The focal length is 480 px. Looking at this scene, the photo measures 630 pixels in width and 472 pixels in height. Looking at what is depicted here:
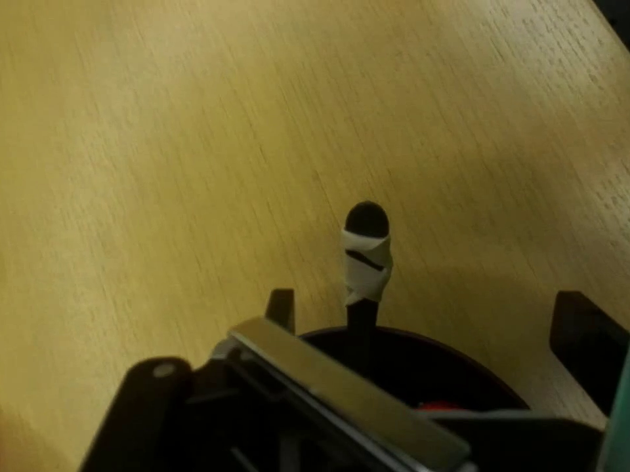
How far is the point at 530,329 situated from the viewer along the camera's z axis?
0.813 ft

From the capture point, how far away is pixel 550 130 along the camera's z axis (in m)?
0.259

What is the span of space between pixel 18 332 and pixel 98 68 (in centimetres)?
19.4

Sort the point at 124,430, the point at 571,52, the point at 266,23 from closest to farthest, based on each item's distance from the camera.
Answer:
the point at 124,430 → the point at 571,52 → the point at 266,23

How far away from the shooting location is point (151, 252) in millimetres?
319

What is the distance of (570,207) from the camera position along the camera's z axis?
0.823ft

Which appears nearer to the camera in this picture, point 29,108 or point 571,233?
point 571,233

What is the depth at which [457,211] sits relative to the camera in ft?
0.877

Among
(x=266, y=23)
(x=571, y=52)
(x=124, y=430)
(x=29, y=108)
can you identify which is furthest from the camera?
(x=29, y=108)

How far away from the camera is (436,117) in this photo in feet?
0.913

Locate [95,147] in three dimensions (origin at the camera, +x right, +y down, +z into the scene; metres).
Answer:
(-0.153, -0.062, 0.344)

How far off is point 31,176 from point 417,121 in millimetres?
276

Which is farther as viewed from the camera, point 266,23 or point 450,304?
point 266,23

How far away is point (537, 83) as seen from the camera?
0.869ft

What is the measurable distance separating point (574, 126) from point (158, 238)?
0.847 feet

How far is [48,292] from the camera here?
0.338 meters

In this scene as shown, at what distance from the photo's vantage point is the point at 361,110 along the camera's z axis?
11.49 inches

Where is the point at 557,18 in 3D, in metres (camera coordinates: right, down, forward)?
(0.136, -0.122, 0.267)

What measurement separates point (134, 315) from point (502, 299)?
0.226 metres

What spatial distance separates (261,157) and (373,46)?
3.84 inches

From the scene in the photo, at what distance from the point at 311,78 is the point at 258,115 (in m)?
0.041

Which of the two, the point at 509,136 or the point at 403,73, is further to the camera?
the point at 403,73

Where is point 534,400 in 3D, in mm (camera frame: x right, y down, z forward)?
(113, 85, 243)
